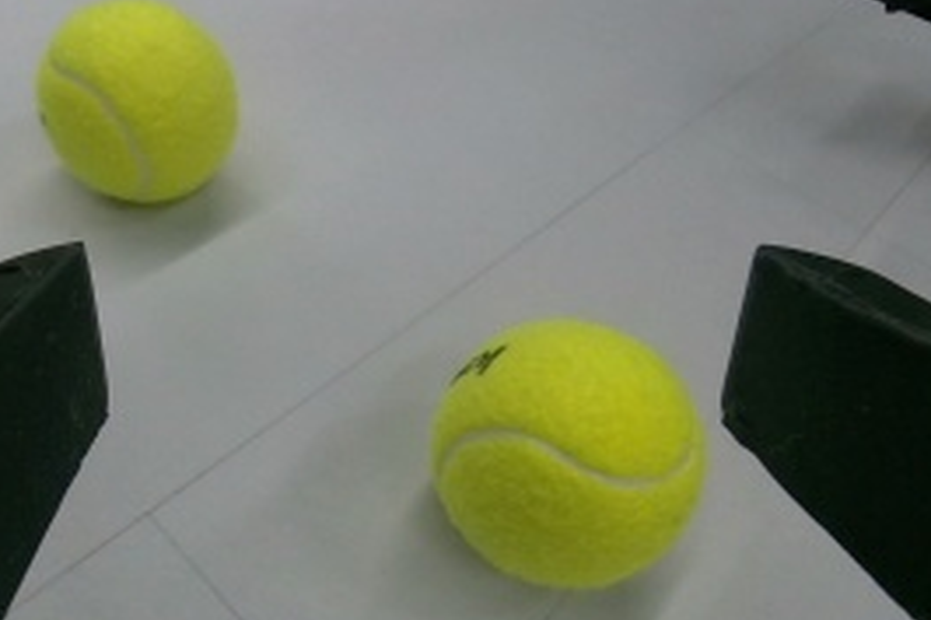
Depth to the tennis ball seen at (572, 450), please. 6 inches
The tennis ball seen at (572, 450) less wide than 3 inches? Yes
